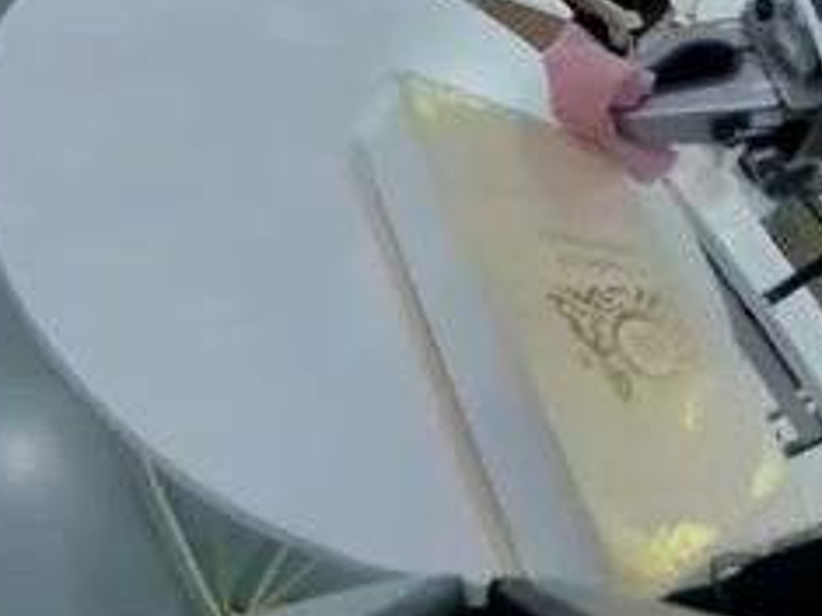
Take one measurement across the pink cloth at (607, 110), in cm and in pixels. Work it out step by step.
Actual span ≈ 5.2 cm
Edges: (587, 139), (638, 68)
Span in pixels = sqrt((638 - 587)^2 + (139 - 68)^2) = 87 px
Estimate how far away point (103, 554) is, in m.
0.638
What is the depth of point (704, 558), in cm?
17.9
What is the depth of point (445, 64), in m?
0.385
